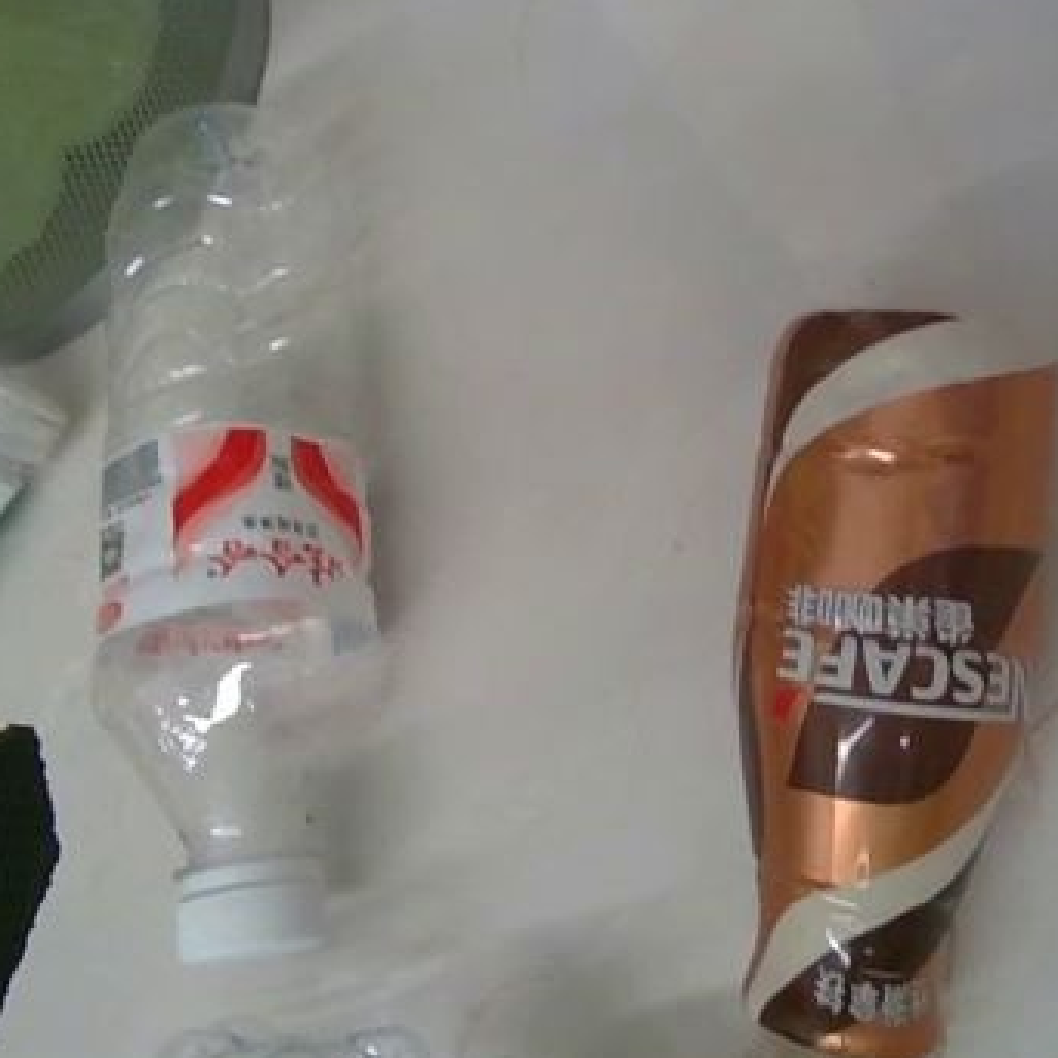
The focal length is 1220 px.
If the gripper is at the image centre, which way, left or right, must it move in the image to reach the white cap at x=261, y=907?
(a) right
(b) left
b
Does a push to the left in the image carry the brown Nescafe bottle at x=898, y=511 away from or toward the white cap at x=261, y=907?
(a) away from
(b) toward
b
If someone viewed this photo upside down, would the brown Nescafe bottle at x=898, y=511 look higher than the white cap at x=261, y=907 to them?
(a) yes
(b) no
b
